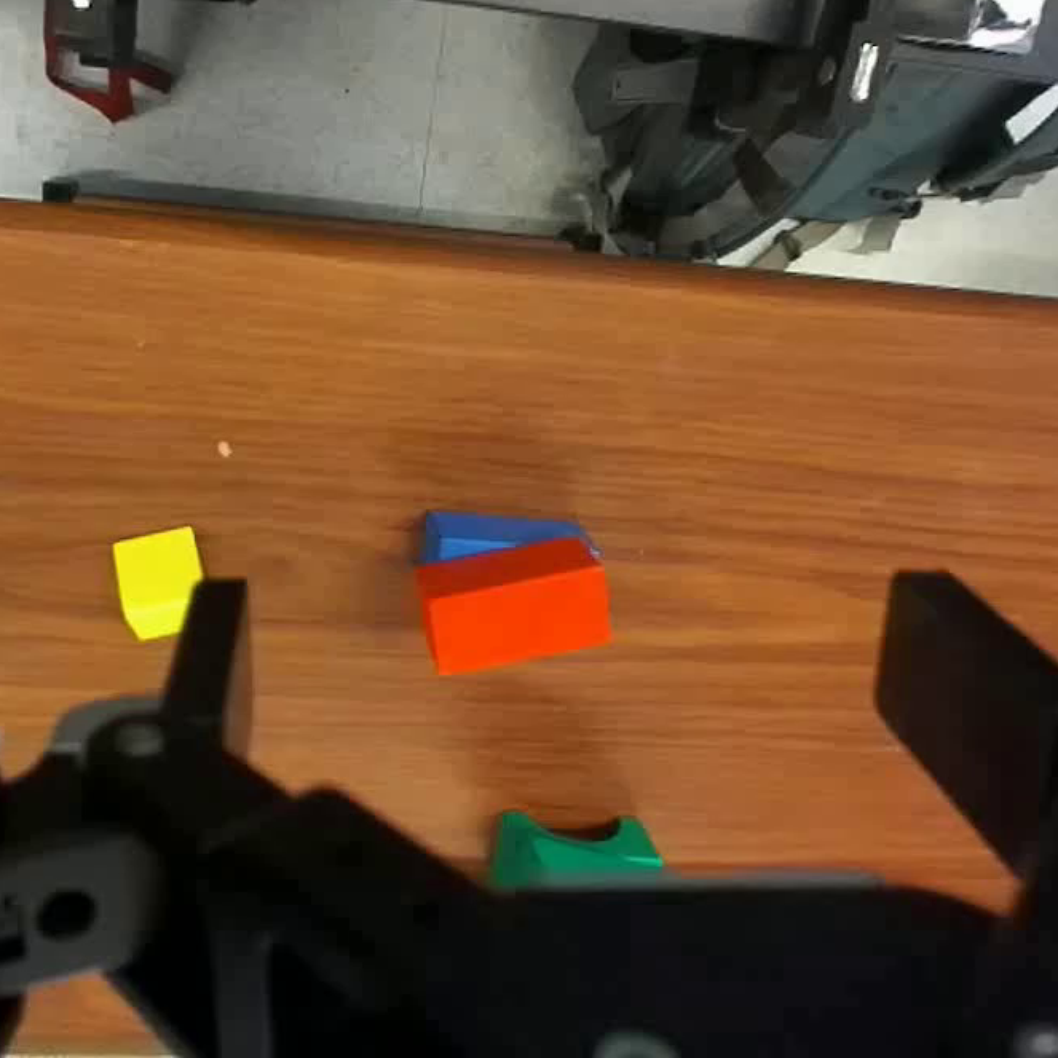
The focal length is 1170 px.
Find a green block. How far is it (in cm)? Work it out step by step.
Location: (535, 860)
Endpoints: (492, 849), (655, 849)
Size in the image = 655 - 492 = 163 px
Real size: about 6.7 cm
Distance = focal length * real size / size in the image = 1170 * 6.7 / 163 = 48.1 cm
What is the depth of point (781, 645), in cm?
48.2
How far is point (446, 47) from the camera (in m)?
1.22
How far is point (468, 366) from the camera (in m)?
0.43
